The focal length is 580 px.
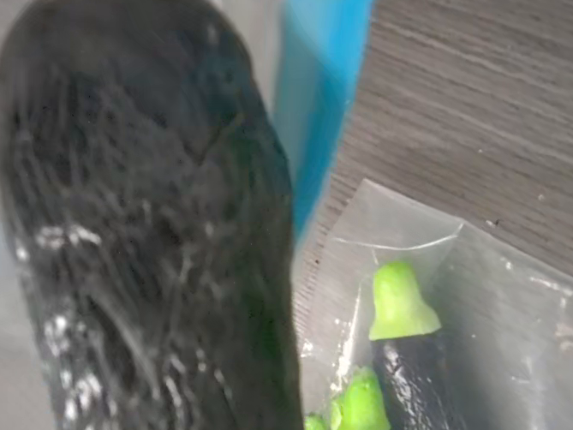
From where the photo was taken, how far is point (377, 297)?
0.747 feet

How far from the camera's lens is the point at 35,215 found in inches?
2.28

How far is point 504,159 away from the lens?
8.39 inches

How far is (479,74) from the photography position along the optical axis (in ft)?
0.70

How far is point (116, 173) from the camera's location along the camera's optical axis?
0.191 feet

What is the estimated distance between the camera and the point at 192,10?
65mm

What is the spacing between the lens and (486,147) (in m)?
0.21

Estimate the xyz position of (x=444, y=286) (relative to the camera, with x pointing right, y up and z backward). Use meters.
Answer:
(0.056, -0.026, -0.222)

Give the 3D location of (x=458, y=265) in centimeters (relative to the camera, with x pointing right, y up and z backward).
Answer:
(6.0, -1.9, -22.0)

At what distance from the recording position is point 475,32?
21.4 cm

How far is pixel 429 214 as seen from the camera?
0.22m

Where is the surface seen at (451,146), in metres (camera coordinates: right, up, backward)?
(0.056, 0.020, -0.219)
